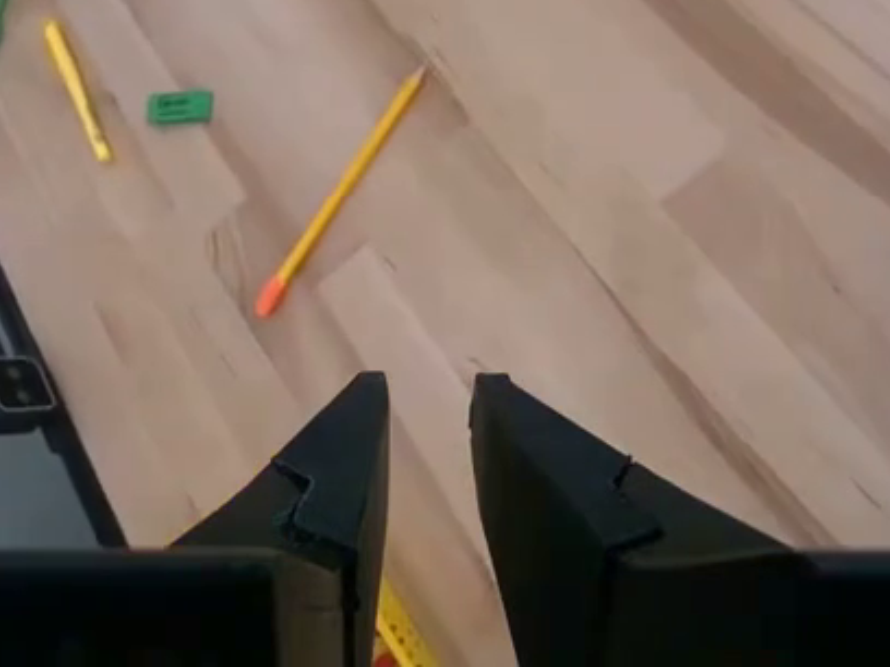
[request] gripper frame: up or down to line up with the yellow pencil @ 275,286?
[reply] down
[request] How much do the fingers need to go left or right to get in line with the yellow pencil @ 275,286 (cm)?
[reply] left: 6.8
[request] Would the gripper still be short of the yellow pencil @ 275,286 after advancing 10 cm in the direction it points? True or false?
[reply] true
